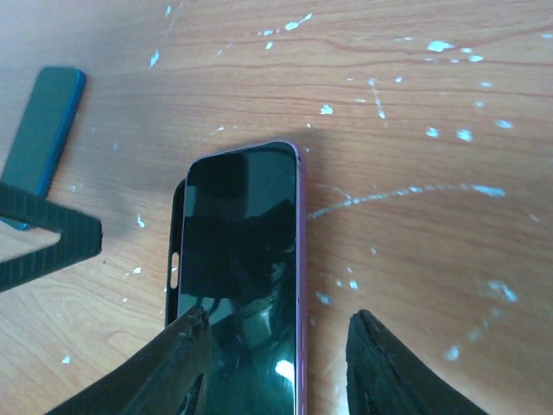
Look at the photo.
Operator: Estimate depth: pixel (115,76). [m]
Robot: 0.268 m
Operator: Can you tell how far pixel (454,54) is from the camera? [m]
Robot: 0.144 m
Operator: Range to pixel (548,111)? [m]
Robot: 0.124 m
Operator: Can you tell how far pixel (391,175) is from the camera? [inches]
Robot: 5.8 in
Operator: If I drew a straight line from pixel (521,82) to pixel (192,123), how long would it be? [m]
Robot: 0.172 m
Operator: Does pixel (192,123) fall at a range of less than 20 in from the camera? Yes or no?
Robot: yes
